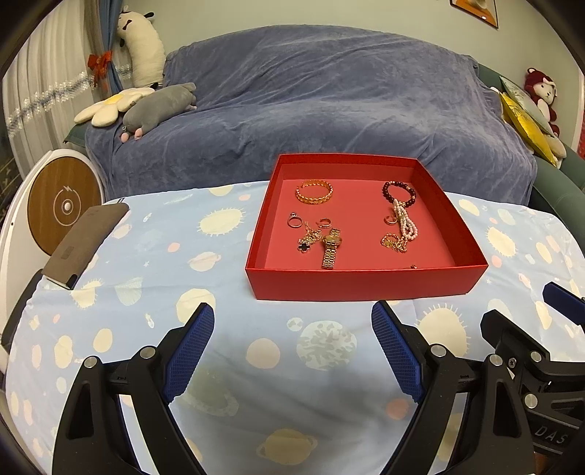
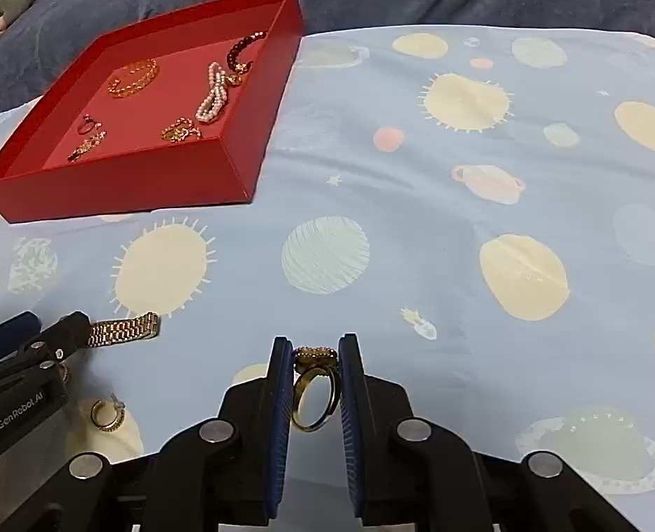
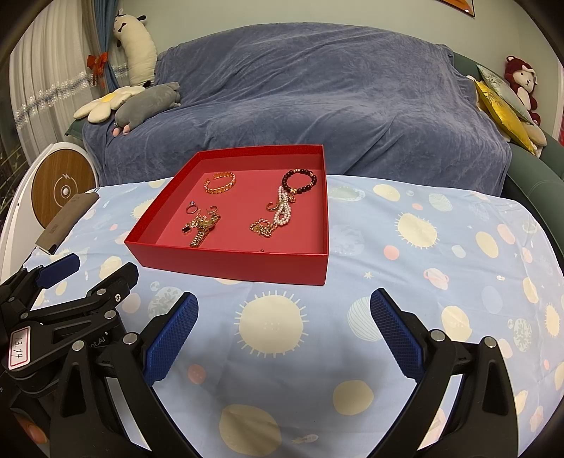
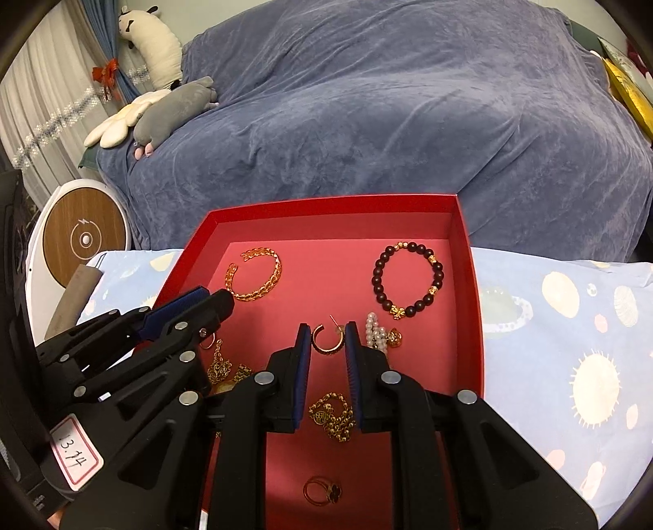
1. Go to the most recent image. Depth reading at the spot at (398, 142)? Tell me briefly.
Depth: 504 millimetres.
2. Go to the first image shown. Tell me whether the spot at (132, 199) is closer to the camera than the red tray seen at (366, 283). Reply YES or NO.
NO
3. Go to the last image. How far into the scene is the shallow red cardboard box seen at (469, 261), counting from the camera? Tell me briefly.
The camera is 135 millimetres from the shallow red cardboard box seen at (469, 261).
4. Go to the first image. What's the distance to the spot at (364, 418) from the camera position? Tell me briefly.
Depth: 133 millimetres.
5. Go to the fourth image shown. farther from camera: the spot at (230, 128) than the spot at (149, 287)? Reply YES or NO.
YES
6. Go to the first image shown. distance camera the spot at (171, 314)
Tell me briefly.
About 208 millimetres from the camera.
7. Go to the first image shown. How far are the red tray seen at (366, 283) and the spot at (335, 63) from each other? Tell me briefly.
They're about 1140 millimetres apart.
